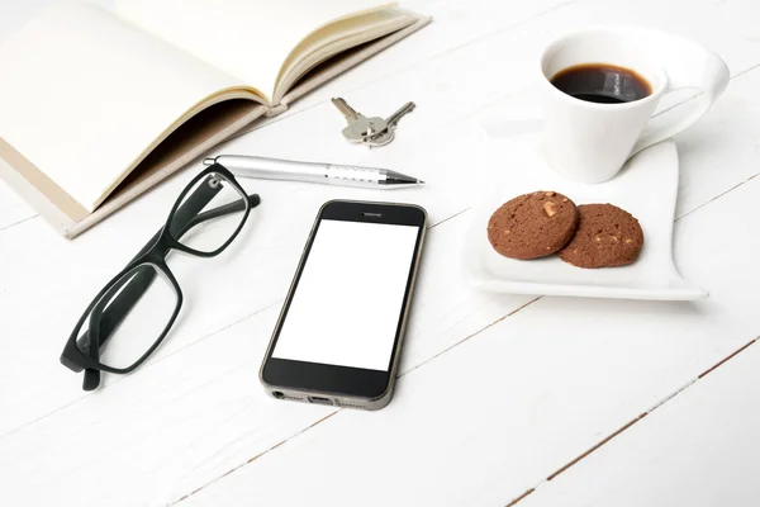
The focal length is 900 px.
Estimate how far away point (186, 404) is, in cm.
48.7
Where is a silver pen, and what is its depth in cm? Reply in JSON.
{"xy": [312, 173], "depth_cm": 58.9}
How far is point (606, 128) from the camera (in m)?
0.50
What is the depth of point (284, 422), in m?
0.47
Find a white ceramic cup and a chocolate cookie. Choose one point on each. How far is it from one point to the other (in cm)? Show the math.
White ceramic cup: pixel (621, 123), depth ≈ 49.6 cm
Chocolate cookie: pixel (532, 224), depth ≈ 48.9 cm
Gap across the image ≈ 7.5 cm
Depth gap = 49.6 - 48.9 = 0.7 cm
Total distance = √(gap across the image² + depth gap²) = √(7.5² + 0.7²) = 7.5 cm
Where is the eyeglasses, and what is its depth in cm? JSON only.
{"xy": [155, 283], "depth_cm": 55.2}
